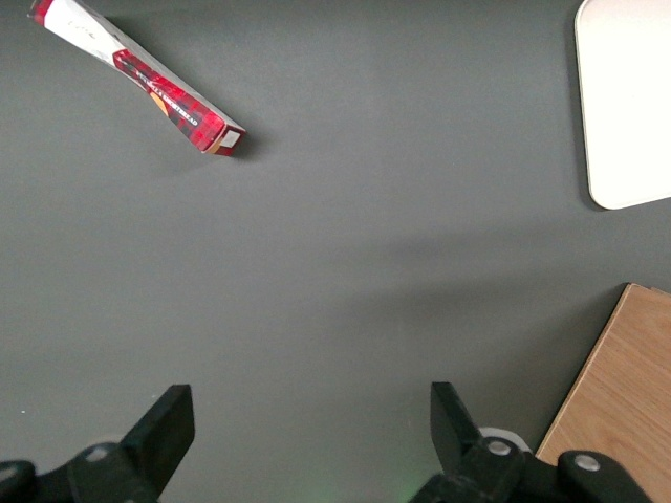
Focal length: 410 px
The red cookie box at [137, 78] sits 387 millimeters from the gripper's fingertips.
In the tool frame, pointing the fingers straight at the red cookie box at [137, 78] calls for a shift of 189 millimeters left and 189 millimeters up.
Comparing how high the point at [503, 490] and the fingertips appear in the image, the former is lower.
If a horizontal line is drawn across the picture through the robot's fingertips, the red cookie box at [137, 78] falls above it.
